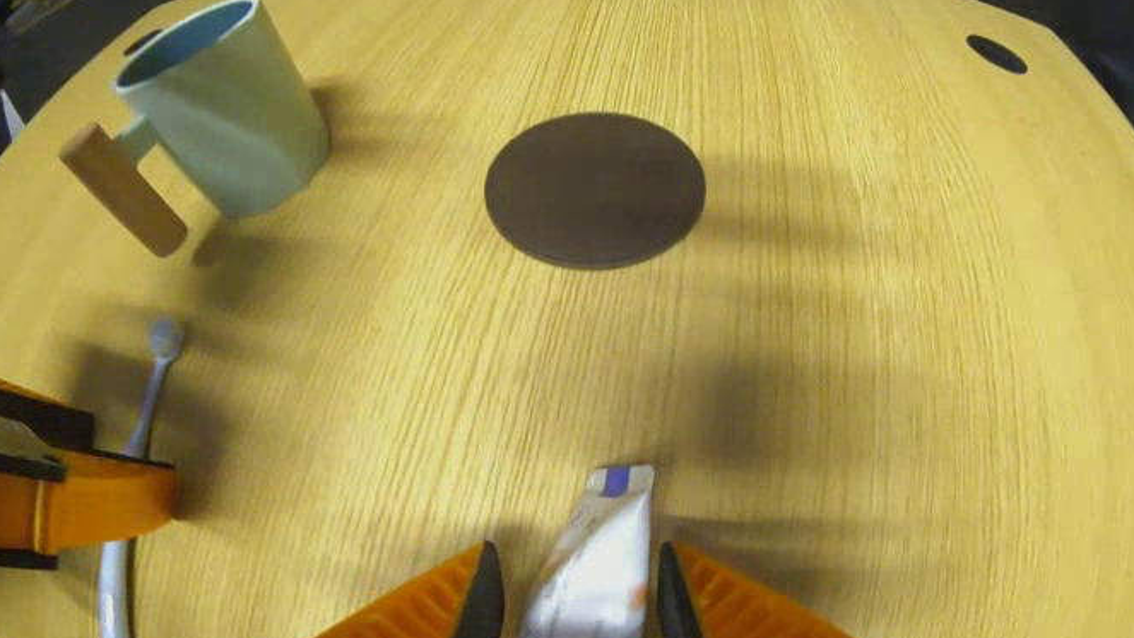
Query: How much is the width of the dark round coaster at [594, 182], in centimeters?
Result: Around 8.7 cm
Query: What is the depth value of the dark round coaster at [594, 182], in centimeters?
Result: Around 21.1 cm
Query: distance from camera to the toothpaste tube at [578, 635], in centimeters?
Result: Around 11.6 cm
